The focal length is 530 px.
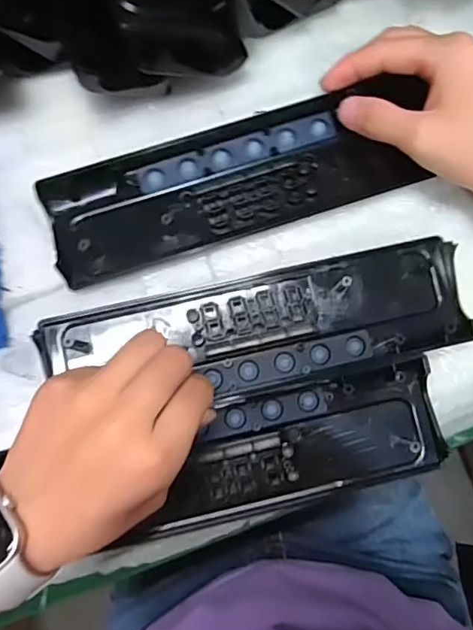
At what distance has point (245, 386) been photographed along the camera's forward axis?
1.014 feet

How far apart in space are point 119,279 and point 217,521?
0.157 metres

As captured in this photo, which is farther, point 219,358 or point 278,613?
point 278,613

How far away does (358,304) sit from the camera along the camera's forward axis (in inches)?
12.60

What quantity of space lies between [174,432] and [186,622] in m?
0.238

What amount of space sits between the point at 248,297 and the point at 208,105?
136 millimetres

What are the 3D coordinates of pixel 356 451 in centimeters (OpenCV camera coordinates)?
(7.1, 8.0, 30.5)

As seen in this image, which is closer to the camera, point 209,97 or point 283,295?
point 283,295

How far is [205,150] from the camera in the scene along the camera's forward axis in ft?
1.123

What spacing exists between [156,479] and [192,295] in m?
0.121

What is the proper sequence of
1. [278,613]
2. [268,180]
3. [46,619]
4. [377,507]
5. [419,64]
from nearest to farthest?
[419,64], [268,180], [278,613], [377,507], [46,619]

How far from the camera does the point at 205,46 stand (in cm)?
32.3

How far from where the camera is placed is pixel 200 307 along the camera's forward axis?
1.030 ft

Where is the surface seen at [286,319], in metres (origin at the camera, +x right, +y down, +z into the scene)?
(0.030, 0.003, 0.314)

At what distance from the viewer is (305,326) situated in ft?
1.031

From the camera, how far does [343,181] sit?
341mm

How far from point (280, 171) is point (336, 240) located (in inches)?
2.24

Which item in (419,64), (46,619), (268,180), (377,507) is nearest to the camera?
(419,64)

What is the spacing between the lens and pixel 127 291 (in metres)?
0.329

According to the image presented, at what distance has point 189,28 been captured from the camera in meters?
0.314

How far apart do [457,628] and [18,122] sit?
48.0 centimetres

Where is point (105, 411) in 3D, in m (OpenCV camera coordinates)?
(-0.058, 0.043, 0.237)
